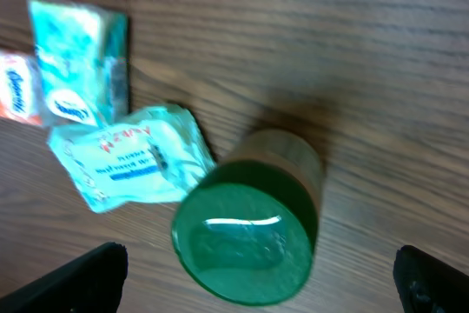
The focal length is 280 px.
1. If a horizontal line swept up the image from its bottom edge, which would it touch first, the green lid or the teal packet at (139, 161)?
The green lid.
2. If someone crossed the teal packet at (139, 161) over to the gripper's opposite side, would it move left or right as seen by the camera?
Right.
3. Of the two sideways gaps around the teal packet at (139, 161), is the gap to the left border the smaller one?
Yes.
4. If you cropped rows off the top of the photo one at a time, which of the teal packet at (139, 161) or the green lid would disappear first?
The teal packet.
